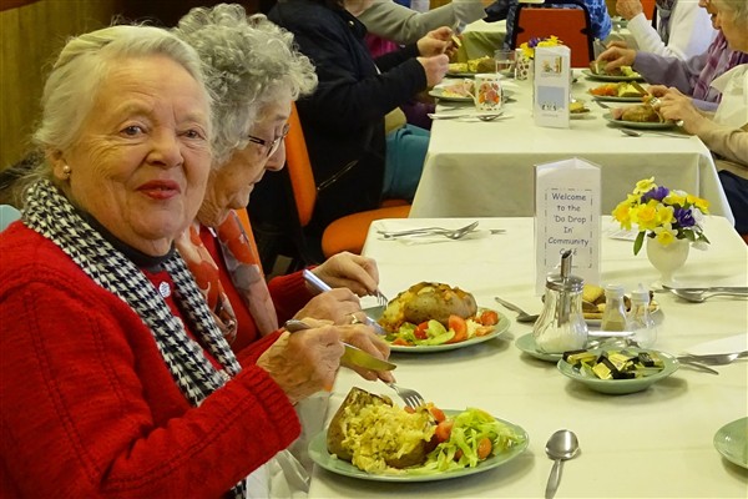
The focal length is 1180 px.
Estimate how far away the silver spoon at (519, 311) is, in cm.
197.7
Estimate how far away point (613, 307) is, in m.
1.804
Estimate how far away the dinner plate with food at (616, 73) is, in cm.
469.9
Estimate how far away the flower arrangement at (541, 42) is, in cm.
463.3
